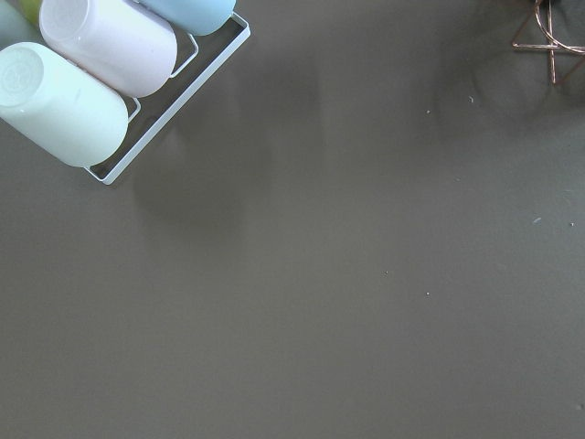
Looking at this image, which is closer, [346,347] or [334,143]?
[346,347]

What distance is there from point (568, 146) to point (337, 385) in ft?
1.061

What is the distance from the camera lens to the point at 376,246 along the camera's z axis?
1.353 feet

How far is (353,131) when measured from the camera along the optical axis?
0.437 meters

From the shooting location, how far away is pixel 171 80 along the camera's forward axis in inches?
18.10

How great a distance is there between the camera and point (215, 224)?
427 mm

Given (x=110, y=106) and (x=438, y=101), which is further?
(x=438, y=101)

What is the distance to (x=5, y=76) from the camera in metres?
0.288

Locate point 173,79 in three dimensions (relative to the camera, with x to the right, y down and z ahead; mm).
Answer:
(-130, -155, 460)

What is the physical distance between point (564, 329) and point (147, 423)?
15.45 inches

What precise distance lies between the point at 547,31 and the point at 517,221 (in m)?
0.208

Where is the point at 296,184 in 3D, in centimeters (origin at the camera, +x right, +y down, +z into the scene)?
(0.4, -3.8, 43.0)

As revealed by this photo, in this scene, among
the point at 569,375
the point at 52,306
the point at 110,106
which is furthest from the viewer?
the point at 52,306

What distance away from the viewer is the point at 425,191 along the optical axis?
0.420 m

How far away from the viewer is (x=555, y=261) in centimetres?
39.9

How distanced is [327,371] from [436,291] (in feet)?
0.415

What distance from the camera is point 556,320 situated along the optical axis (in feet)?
1.274

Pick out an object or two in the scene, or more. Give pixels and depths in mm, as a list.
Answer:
- mint cup [59, 104]: 298 mm
